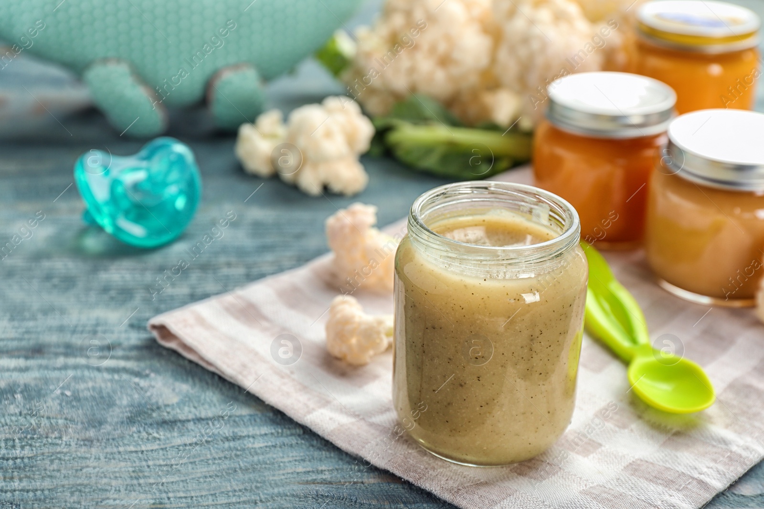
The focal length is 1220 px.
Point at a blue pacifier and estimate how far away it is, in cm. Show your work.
Pixel: (141, 192)
Edge pixels: (80, 192), (201, 191)
Apparent size = sqrt((201 - 80)^2 + (192 - 191)^2) = 121 px
True size ≈ 5.4 cm
Distance from the camera = focal length * true size / apparent size = 1220 * 5.4 / 121 = 54.4 cm
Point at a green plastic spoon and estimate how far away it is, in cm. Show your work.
Pixel: (636, 347)
Edge pixels: (580, 243), (692, 410)
Apparent size = sqrt((692 - 580)^2 + (410 - 243)^2) = 201 px
True size ≈ 7.7 cm
Distance from the camera = focal length * true size / apparent size = 1220 * 7.7 / 201 = 46.7 cm
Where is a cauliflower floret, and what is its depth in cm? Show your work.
Pixel: (311, 146)
Edge pixels: (236, 147), (369, 144)
Apparent size = sqrt((369 - 236)^2 + (147 - 144)^2) = 133 px
True size ≈ 6.6 cm
Distance from the camera = focal length * true size / apparent size = 1220 * 6.6 / 133 = 60.5 cm
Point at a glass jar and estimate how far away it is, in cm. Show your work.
Pixel: (489, 321)
Edge pixels: (480, 463), (496, 184)
Apparent size = sqrt((496 - 480)^2 + (463 - 184)^2) = 279 px
True size ≈ 9.4 cm
Distance from the camera = focal length * true size / apparent size = 1220 * 9.4 / 279 = 41.1 cm
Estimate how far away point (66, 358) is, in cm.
47.1
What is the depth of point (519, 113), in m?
0.628
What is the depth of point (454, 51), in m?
0.619
